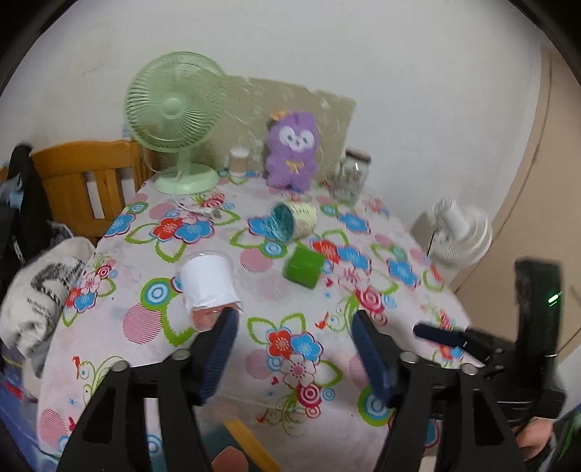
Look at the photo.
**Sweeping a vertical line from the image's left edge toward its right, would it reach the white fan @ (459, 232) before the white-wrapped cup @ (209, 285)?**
no

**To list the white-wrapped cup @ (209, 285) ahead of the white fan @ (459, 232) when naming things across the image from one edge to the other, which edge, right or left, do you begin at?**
left

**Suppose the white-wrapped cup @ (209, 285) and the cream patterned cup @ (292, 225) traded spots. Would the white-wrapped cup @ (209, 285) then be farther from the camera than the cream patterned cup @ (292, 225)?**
yes

